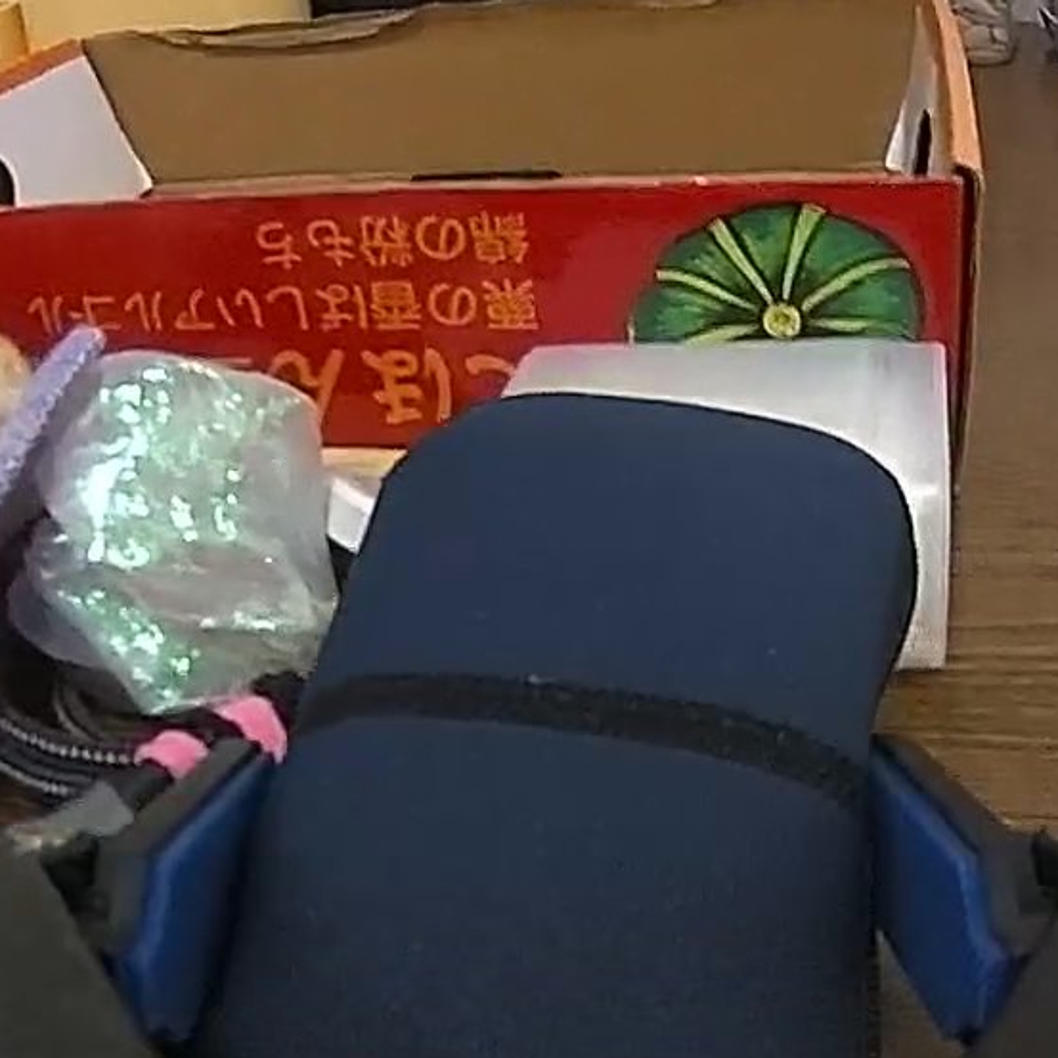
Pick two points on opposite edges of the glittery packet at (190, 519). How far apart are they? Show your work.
Physical size ~ 5.8 cm
Edges: (150, 713), (222, 367)
Size in pixels = sqrt((222 - 150)**2 + (713 - 367)**2) = 353 px
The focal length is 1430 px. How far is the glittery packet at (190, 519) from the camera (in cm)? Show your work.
Distance = focal length * physical size / size in pixels = 1430 * 5.8 / 353 = 23.5 cm
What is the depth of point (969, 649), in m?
0.247
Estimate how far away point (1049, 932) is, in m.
0.080
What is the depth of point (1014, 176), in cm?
49.0
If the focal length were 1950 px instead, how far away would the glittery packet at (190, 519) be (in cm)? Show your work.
Distance = focal length * physical size / size in pixels = 1950 * 5.8 / 353 = 32.0 cm
